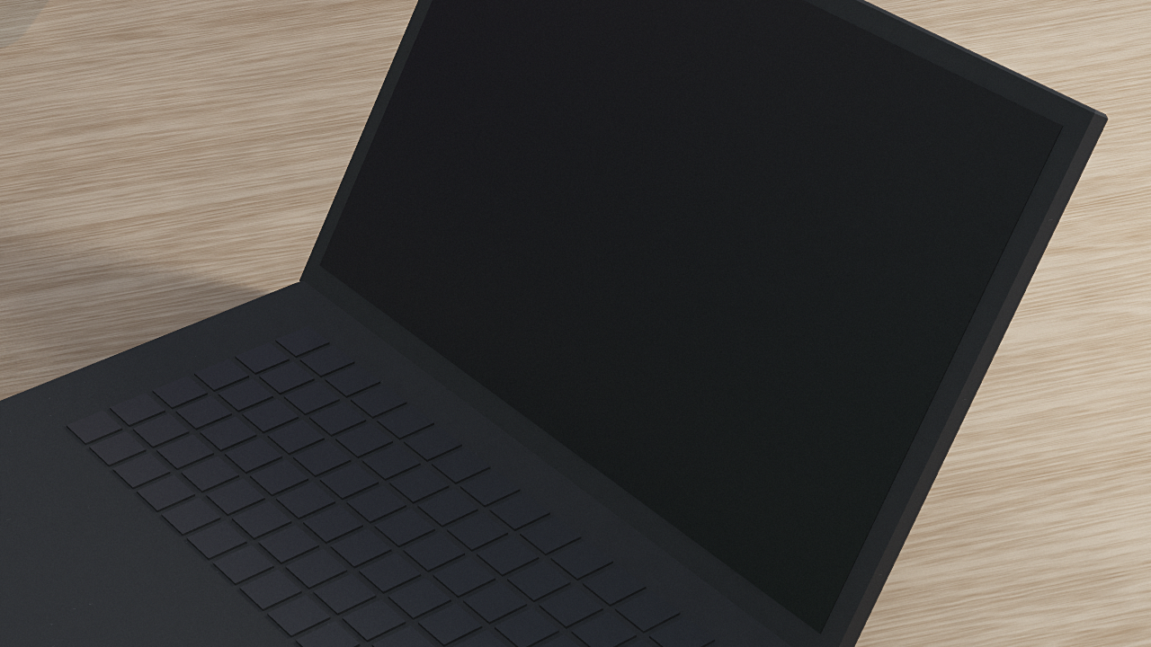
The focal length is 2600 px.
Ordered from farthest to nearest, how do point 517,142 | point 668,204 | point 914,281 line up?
point 517,142 > point 668,204 > point 914,281

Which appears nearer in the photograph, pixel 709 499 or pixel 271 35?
pixel 709 499

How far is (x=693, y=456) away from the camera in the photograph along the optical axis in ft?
3.041

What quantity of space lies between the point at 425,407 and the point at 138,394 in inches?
4.58

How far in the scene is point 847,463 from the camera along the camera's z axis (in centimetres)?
87.8

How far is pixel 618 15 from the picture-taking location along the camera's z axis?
99.3cm

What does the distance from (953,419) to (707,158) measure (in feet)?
0.497

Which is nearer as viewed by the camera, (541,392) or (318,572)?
(318,572)

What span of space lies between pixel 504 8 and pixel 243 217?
0.646 ft

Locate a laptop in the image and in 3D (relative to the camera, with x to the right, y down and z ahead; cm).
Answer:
(568,349), at (-0.3, 1.0, 98.0)

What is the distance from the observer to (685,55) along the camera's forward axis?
964 millimetres

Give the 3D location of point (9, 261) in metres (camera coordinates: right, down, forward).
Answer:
(-0.250, -0.028, 1.149)

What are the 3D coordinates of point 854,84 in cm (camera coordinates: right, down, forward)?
(9.7, -8.3, 90.4)

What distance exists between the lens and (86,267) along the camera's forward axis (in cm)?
114.1

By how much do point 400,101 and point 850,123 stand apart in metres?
0.241

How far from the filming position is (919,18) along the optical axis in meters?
1.315

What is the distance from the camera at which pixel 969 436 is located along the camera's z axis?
1002mm

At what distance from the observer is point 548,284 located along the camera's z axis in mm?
994
